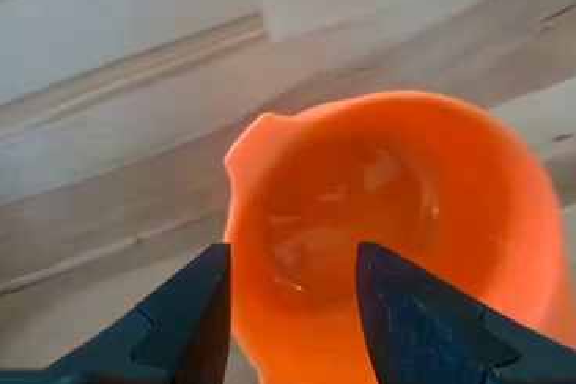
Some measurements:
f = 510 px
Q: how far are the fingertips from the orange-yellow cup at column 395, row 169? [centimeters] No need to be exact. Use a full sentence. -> The separation between the fingertips and the orange-yellow cup at column 395, row 169 measures 7 cm.
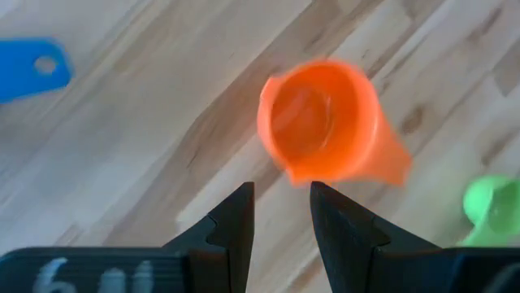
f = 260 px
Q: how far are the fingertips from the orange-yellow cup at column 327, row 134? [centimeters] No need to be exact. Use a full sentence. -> The separation between the fingertips and the orange-yellow cup at column 327, row 134 measures 14 cm.
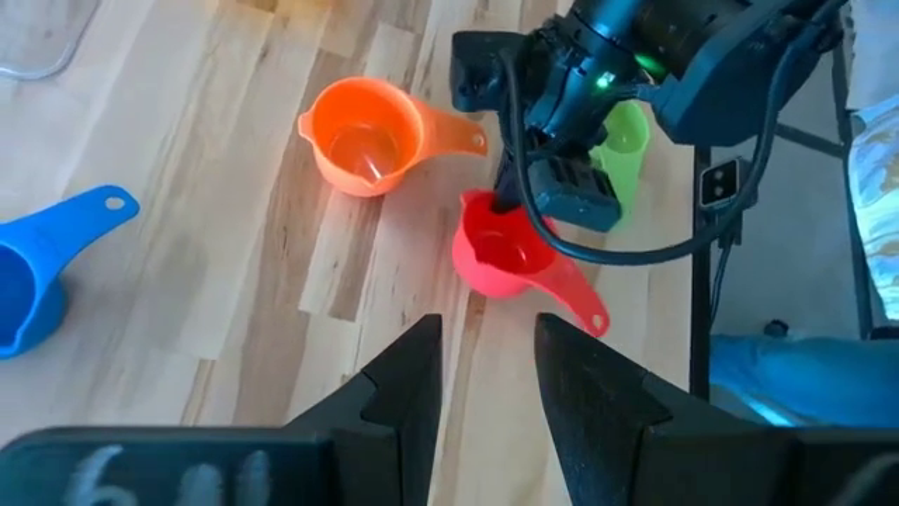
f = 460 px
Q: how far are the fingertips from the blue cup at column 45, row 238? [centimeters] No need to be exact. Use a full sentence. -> The separation between the fingertips and the blue cup at column 45, row 238 measures 30 cm.
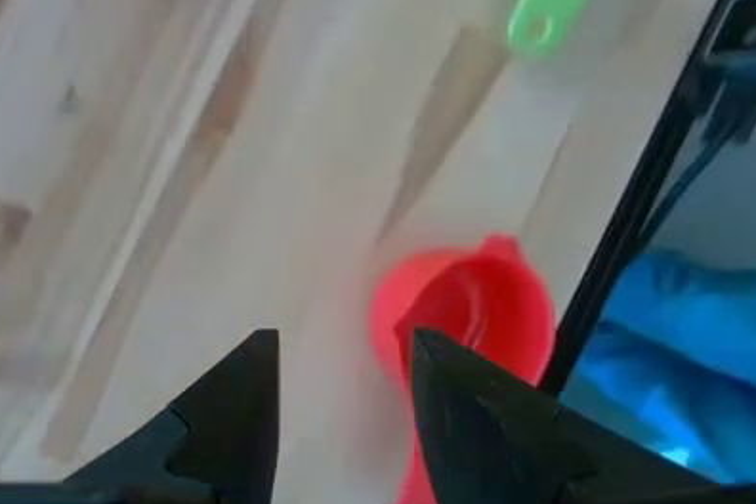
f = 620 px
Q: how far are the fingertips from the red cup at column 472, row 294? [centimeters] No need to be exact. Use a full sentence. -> The separation between the fingertips and the red cup at column 472, row 294 measures 20 cm.
